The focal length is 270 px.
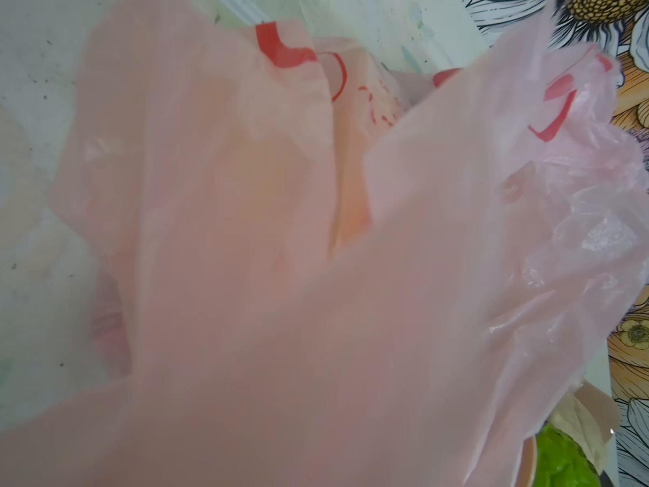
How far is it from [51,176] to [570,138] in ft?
0.906

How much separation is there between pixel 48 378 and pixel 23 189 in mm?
70

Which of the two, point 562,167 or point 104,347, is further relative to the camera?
point 562,167

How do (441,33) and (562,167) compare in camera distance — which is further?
(441,33)

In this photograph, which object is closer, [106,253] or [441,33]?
[106,253]

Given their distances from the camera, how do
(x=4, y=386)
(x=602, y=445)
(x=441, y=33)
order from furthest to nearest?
(x=441, y=33) > (x=602, y=445) > (x=4, y=386)

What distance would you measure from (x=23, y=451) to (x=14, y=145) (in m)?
0.108

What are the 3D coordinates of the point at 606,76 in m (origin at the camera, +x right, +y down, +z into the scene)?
(0.159, -0.089, 0.165)

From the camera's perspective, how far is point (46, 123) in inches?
4.17

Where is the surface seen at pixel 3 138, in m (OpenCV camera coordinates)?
(-0.127, -0.039, 0.098)

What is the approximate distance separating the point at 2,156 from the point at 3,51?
0.042 m

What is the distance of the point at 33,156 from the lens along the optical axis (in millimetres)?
102

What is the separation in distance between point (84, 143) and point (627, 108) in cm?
73.4

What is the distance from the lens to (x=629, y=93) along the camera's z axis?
464 millimetres

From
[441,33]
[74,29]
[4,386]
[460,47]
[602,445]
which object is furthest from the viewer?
[460,47]

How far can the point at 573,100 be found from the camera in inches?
6.67

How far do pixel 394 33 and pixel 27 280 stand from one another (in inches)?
13.12

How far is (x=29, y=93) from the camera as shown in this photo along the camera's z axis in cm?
10.4

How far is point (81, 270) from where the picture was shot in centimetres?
10.9

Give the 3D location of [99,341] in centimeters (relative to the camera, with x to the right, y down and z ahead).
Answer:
(-9.5, 3.9, 11.0)

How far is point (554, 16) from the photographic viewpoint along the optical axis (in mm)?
394

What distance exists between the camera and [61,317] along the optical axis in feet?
0.340

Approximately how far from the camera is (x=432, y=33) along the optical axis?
1.072ft
